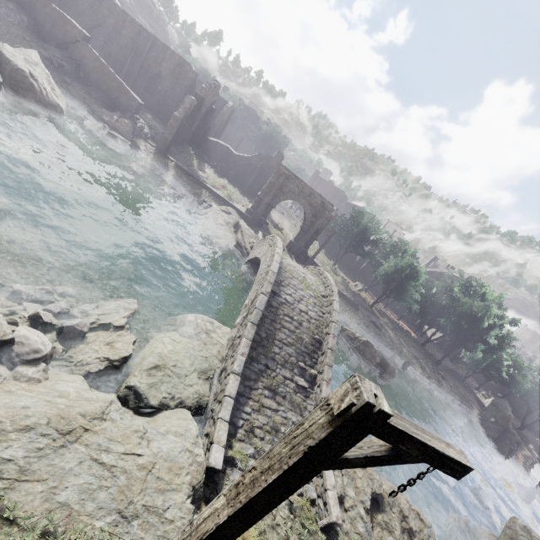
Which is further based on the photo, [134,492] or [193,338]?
[193,338]

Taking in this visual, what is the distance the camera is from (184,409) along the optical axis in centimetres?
744

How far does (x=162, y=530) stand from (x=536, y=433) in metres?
82.5

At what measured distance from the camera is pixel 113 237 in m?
14.3

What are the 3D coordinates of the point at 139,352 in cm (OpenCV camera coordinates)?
(-432, 273, 895)

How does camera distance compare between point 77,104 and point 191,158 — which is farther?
point 191,158

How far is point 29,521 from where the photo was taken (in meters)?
4.01

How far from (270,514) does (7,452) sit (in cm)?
571

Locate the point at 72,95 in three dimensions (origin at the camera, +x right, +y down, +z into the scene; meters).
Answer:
(-16.21, -14.28, 22.12)

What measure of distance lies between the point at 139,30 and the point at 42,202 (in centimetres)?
3031

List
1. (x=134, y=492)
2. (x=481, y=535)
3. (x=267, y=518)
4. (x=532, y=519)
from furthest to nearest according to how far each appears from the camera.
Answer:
(x=532, y=519)
(x=481, y=535)
(x=267, y=518)
(x=134, y=492)

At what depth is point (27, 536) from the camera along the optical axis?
3803mm

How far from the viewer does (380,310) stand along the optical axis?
3816 centimetres

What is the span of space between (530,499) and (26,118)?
5252 cm

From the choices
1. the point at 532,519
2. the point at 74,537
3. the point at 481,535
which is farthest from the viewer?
the point at 532,519

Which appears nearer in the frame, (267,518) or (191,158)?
(267,518)

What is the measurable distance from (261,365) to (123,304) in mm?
5372

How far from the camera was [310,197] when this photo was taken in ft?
90.0

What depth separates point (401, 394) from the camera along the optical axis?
25016 millimetres

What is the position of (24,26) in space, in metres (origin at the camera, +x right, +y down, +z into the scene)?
(-20.55, -20.41, 22.64)

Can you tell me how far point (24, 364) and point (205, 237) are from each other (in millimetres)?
15261

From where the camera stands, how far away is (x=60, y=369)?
670 centimetres

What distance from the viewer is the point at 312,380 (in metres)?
11.1
